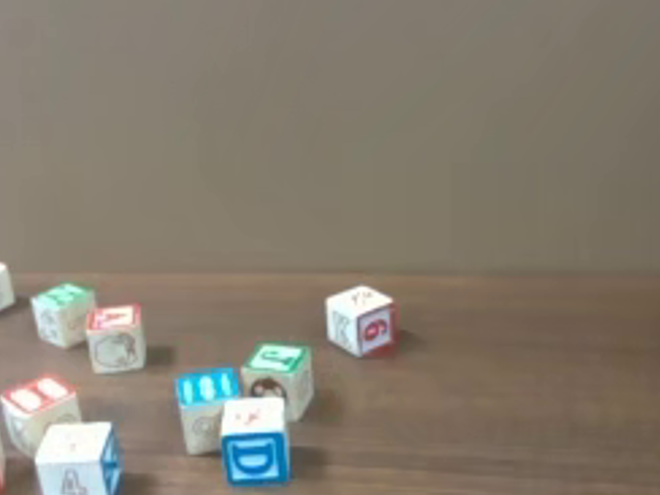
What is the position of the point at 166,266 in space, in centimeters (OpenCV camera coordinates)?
(-12.4, 1.5, 66.9)

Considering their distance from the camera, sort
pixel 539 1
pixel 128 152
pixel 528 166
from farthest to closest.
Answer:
pixel 128 152
pixel 528 166
pixel 539 1

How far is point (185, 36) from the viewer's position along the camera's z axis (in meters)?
0.598

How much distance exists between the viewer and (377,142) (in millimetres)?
606

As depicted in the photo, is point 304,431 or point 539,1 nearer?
point 304,431

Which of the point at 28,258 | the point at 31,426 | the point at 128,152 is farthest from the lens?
the point at 28,258

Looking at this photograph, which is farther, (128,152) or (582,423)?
(128,152)

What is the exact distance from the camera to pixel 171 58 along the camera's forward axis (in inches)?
23.83

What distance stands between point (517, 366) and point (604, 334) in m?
0.069

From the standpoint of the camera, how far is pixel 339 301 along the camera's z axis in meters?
0.522

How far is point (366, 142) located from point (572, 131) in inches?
5.39

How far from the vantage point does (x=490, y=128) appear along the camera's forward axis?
591 millimetres

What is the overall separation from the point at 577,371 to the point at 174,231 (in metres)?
0.316

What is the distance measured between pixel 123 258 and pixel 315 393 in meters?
0.249

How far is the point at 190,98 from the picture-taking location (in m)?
0.615

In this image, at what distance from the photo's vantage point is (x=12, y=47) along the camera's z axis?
61.8 cm

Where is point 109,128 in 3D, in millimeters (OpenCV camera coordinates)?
(-157, -84, 632)

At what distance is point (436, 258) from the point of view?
2.078 ft

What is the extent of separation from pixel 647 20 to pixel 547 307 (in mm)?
188

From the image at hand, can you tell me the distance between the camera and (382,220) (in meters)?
0.628

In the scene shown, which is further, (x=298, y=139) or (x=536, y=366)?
(x=298, y=139)

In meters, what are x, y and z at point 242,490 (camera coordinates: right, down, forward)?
(-0.041, 0.115, 0.408)

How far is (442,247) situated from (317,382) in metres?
0.178
